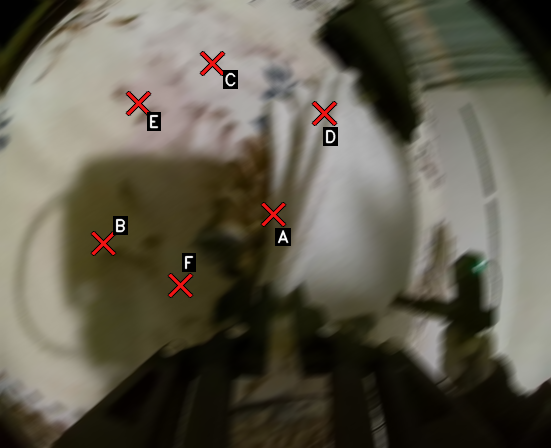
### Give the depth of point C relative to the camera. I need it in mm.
124 mm

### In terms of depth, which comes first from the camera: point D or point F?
Point F

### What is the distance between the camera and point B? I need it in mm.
87 mm

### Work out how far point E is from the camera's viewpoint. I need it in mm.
92 mm

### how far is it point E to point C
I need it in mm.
75 mm

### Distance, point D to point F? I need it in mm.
156 mm

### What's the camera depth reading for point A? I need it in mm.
148 mm

